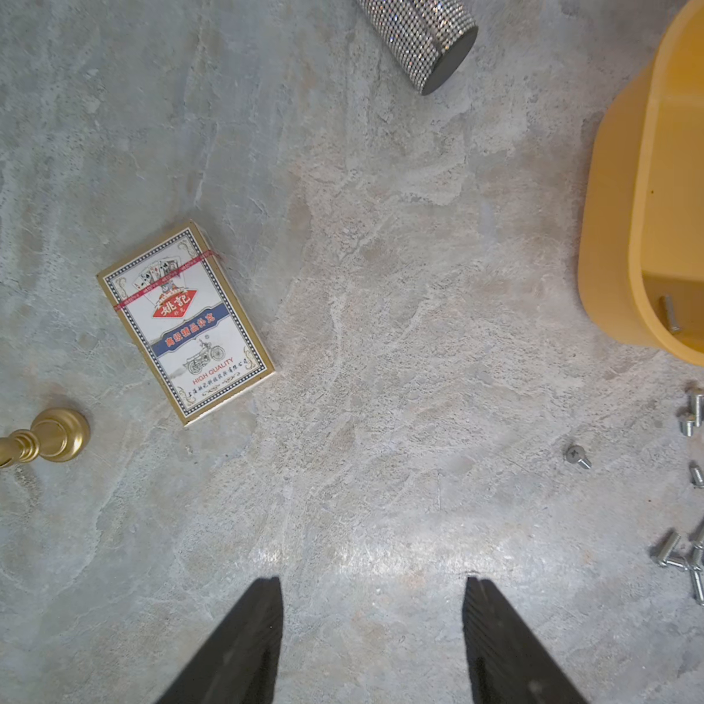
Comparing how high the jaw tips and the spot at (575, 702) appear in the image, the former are higher.
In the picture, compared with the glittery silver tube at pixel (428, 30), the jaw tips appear lower.
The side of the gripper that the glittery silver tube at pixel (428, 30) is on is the right.
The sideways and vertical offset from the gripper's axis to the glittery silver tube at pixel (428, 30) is 24 mm right and 137 mm up.
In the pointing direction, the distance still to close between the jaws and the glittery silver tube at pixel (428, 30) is 175 mm.
